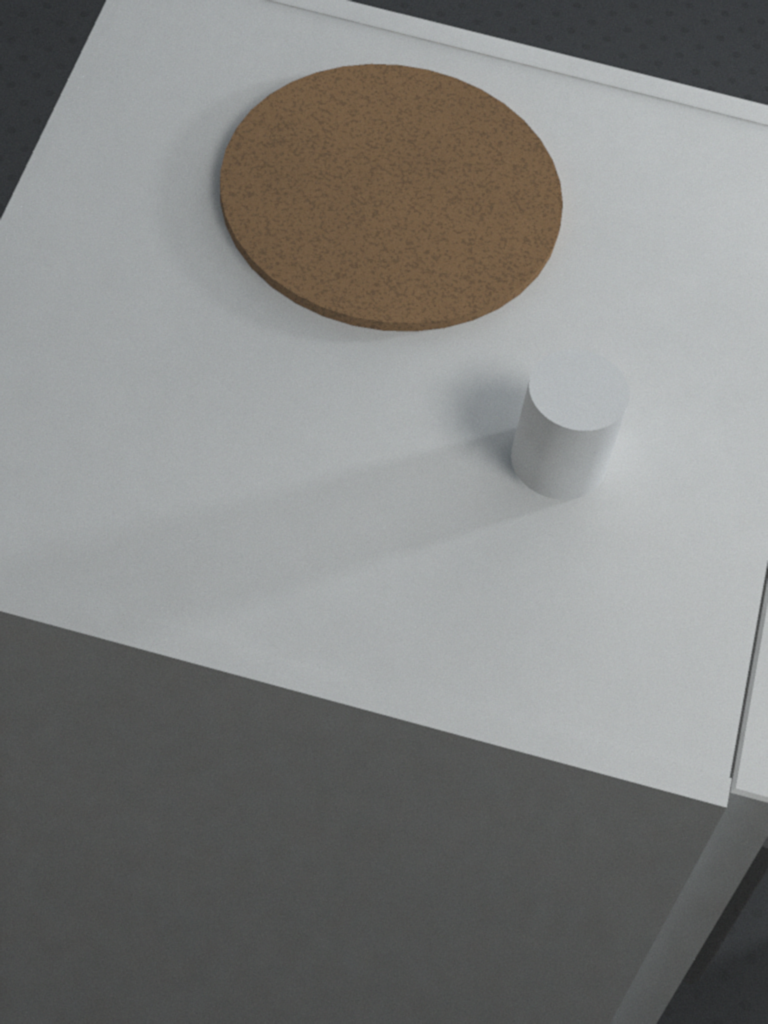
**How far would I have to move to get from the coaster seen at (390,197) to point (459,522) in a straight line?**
11.2 cm

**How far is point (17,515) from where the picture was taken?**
54.4 cm

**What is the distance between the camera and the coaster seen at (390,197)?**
61.2 cm

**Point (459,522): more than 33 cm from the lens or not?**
yes

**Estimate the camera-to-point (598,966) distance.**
61.4 cm

